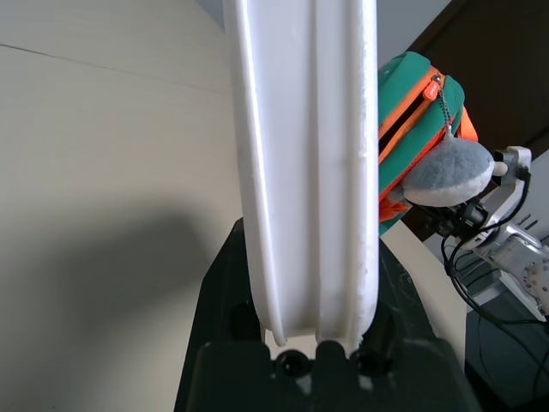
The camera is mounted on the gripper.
(1) At what distance from the camera does the spot at pixel (x=370, y=256) appear (mm)? Format: JSON
Solution: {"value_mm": 75}
(2) Say how far the spot at pixel (x=287, y=34) is from the spot at pixel (x=349, y=263). Measure in mm. Format: JSON
Solution: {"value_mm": 50}
(3) Could you estimate how far the spot at pixel (x=337, y=218) is from the camera (mm)? Format: JSON
Solution: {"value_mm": 74}
(4) Is the spot at pixel (x=336, y=91) less than 100 millimeters away from where the picture was taken? Format: JSON
Solution: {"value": true}
(5) What's the camera's distance to the spot at pixel (x=351, y=174) (mm)? Format: JSON
Solution: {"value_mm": 72}
(6) Report the depth value at the spot at pixel (x=349, y=263). Measure in mm. Format: JSON
Solution: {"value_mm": 76}
